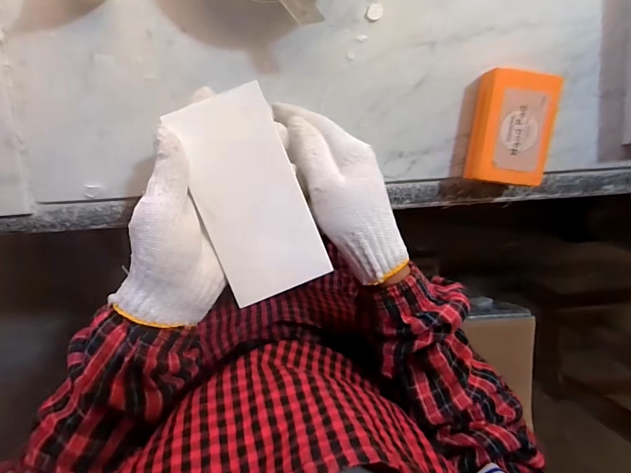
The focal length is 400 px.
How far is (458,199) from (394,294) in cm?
14.6

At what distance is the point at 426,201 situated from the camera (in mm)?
390

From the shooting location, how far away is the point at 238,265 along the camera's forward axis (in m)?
0.296

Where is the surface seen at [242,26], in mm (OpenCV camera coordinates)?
(-63, -179, 340)

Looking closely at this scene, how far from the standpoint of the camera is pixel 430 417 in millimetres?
316

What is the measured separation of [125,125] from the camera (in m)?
0.349

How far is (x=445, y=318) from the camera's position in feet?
0.988

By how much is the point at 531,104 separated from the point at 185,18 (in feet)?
0.986

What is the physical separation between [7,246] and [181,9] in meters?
1.130

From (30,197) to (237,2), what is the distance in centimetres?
25.2

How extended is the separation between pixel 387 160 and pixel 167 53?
8.43 inches

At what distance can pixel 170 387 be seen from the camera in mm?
290

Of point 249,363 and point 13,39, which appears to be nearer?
point 249,363

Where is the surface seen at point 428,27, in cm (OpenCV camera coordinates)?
(9.9, -18.2, 34.7)

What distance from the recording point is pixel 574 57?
1.165 ft

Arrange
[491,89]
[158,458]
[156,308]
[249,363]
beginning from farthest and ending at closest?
[491,89]
[249,363]
[156,308]
[158,458]

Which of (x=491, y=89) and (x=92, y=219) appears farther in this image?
(x=92, y=219)

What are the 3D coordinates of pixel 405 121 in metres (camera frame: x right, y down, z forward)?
(0.082, -0.105, 0.362)

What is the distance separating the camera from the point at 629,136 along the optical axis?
1.199ft

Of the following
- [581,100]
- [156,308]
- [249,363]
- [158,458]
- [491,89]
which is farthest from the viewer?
[581,100]

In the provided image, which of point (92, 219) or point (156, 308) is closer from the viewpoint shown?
point (156, 308)

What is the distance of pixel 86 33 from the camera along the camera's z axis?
0.338m

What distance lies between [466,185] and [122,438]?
14.13 inches
